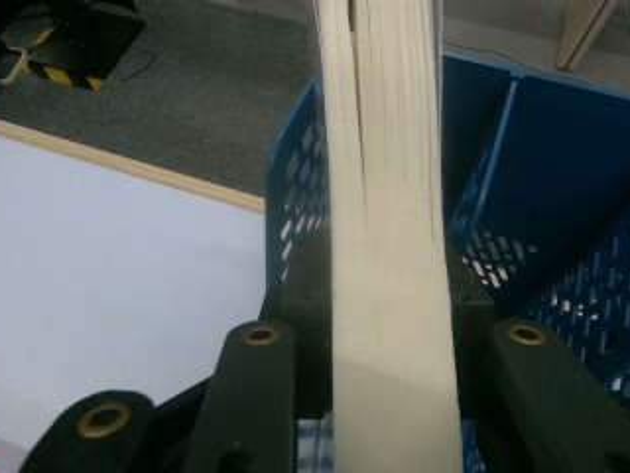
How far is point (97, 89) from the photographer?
4.673 ft

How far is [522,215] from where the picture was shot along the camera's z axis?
10.56 inches

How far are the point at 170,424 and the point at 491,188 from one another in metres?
0.240

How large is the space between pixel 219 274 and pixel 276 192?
0.272 meters

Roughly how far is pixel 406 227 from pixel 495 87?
15.0 cm

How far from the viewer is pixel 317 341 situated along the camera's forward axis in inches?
3.11

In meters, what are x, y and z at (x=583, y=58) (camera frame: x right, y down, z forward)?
(0.912, -0.605, 1.414)

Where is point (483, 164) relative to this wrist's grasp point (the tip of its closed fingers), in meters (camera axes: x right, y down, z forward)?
(0.059, -0.039, 0.068)

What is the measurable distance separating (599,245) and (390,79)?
22.3 cm

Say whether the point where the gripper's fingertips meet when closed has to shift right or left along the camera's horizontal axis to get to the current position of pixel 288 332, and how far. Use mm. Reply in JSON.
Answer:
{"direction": "left", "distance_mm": 17}

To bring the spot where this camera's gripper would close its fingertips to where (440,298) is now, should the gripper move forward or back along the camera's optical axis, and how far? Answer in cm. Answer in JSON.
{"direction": "back", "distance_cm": 3.9}

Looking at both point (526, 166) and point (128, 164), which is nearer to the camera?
point (526, 166)

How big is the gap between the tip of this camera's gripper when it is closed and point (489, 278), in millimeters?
281

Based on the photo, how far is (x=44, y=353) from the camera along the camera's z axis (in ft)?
1.370

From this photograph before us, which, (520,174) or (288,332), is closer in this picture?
(288,332)

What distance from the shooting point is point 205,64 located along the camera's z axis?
1.456 meters

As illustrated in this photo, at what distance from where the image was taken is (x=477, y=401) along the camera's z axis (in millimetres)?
76

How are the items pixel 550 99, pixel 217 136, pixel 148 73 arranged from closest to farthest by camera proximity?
1. pixel 550 99
2. pixel 217 136
3. pixel 148 73

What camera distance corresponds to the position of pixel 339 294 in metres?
0.073

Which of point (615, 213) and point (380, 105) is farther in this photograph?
point (615, 213)

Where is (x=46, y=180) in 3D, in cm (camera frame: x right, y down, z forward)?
(-31.3, -6.6, 50.5)

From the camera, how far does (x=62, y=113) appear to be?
138.6cm

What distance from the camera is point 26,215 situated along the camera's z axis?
486 mm

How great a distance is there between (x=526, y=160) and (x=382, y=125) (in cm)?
18.4

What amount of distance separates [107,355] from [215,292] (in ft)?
0.383

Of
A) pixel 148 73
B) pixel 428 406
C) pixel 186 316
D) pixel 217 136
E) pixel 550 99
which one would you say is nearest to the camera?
pixel 428 406

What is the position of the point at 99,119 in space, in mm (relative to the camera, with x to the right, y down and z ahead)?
(-682, -371, 1369)
